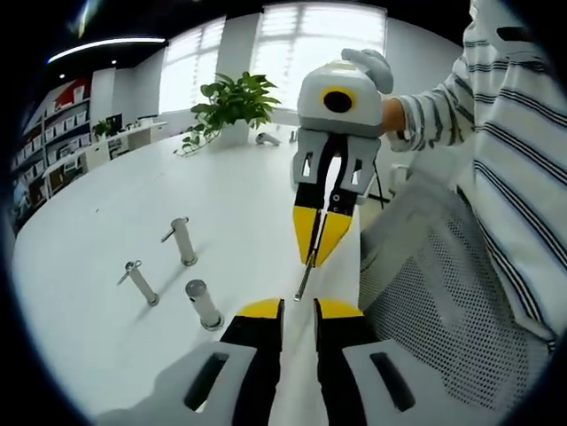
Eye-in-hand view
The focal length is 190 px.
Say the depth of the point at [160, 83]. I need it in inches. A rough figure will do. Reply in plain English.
Maybe 97 in.
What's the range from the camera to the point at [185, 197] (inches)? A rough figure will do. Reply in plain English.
15 in.
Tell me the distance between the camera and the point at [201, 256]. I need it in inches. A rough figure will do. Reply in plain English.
The point at [201, 256] sits about 10 in away.
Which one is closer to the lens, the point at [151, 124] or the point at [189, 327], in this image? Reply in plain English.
The nearer one is the point at [189, 327].
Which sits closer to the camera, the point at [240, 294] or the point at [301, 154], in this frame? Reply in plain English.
The point at [301, 154].
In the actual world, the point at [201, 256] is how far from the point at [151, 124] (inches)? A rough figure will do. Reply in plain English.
roughly 140 in
